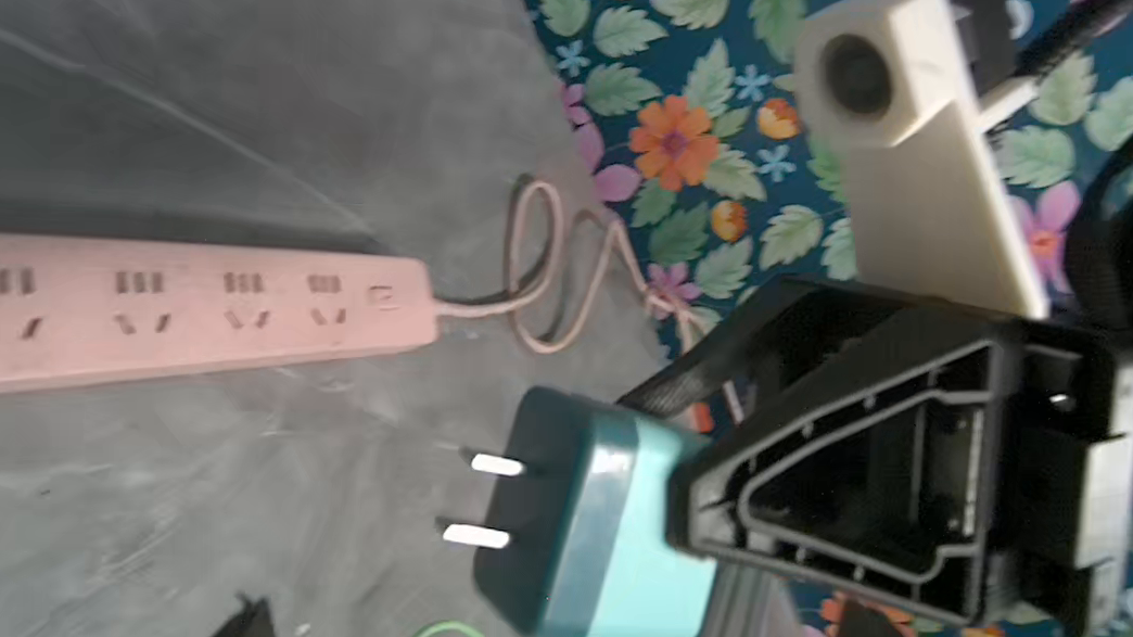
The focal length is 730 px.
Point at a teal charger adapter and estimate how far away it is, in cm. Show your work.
Location: (587, 584)
Endpoints: (492, 500), (679, 551)
Size in the image = √((679 − 492)² + (551 − 500)²) = 194 px
Real size ≈ 3.5 cm
Distance from the camera = focal length × real size ÷ size in the image = 730 × 3.5 ÷ 194 = 13.2 cm
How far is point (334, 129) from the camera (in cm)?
41.6
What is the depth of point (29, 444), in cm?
24.2
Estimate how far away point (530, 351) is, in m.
0.518
